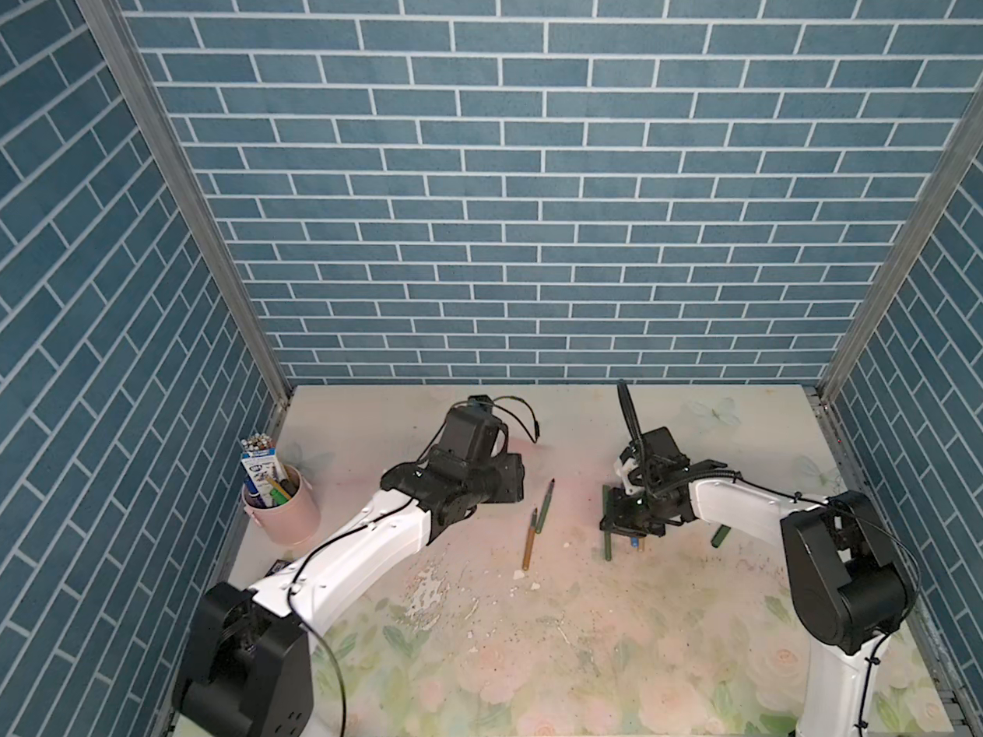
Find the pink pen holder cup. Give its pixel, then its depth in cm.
(293, 521), 95.1 cm
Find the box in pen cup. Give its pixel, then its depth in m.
(265, 472), 0.891 m
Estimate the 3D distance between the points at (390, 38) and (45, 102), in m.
0.41
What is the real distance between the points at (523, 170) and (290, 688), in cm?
79.2
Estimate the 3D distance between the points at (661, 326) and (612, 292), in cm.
13.4
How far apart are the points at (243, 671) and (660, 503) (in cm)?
51.2
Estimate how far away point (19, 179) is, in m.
0.63
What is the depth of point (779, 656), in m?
0.88
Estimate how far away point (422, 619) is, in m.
0.92
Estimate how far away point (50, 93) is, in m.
0.68
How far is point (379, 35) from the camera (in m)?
0.77
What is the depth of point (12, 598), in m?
0.62
